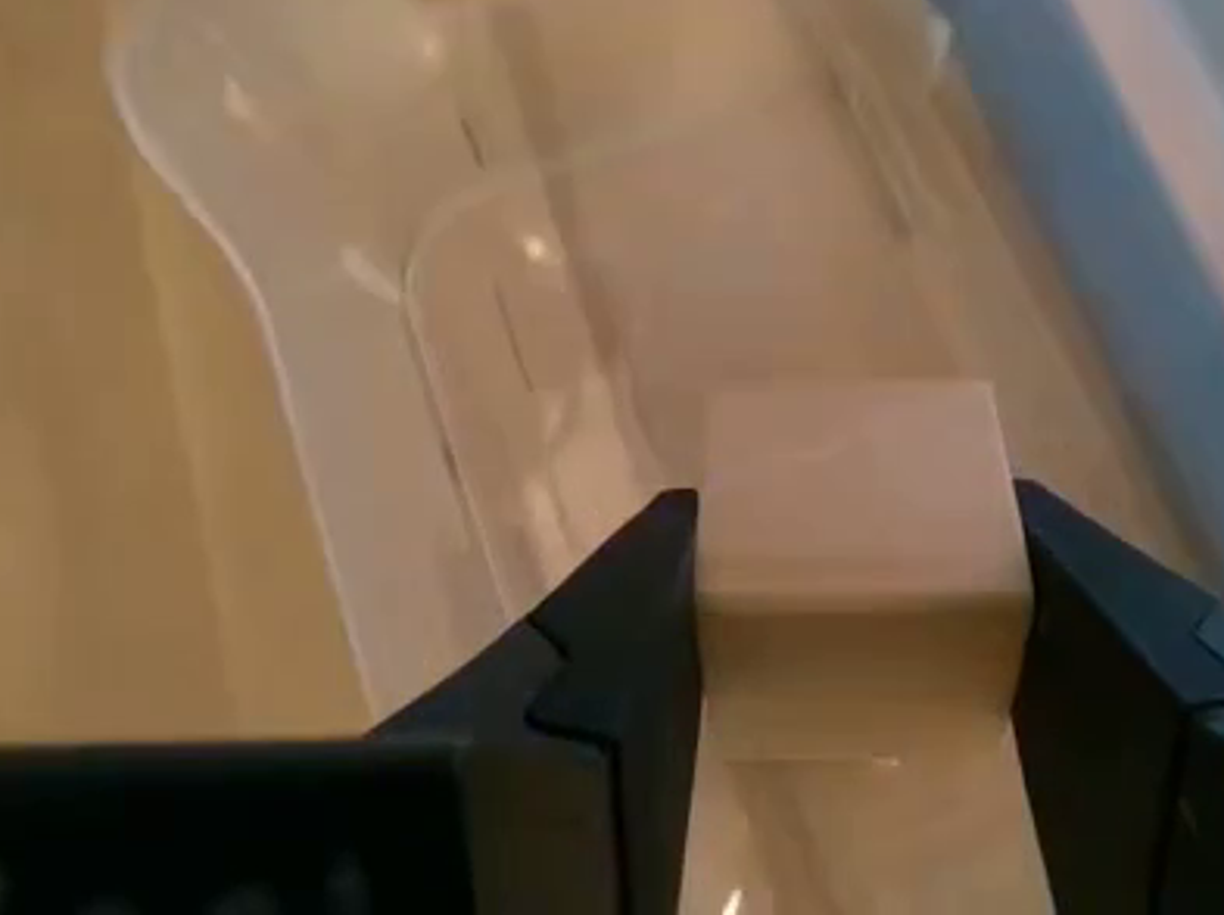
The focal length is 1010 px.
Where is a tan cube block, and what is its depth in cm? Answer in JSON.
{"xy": [864, 589], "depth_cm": 8.7}
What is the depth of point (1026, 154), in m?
0.214
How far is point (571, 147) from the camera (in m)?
0.225
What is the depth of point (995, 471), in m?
0.096
